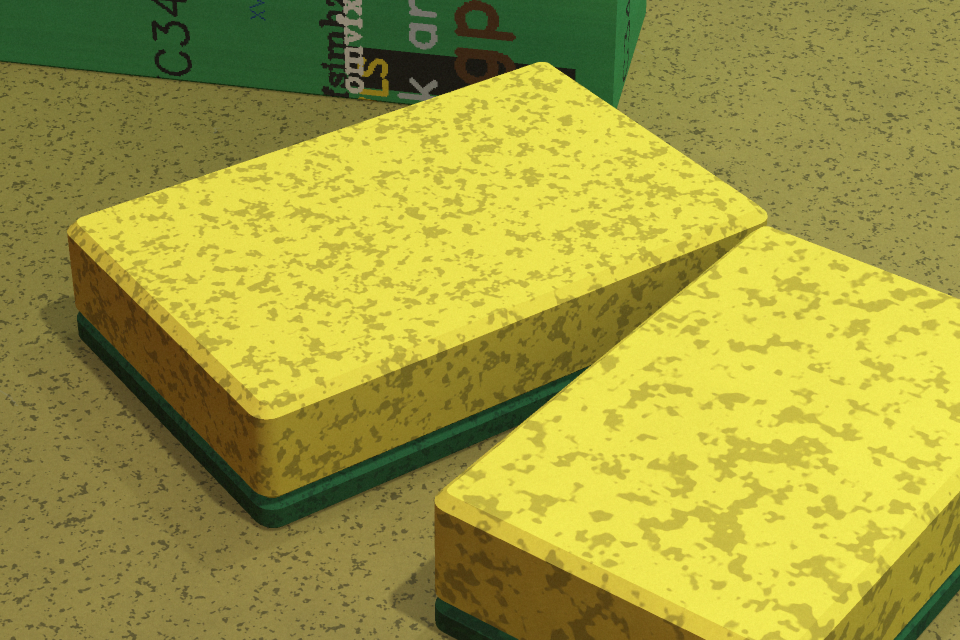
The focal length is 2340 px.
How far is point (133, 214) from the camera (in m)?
0.443
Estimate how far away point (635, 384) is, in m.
0.396
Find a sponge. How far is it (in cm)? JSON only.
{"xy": [394, 283], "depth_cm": 42.5}
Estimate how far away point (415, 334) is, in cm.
41.2
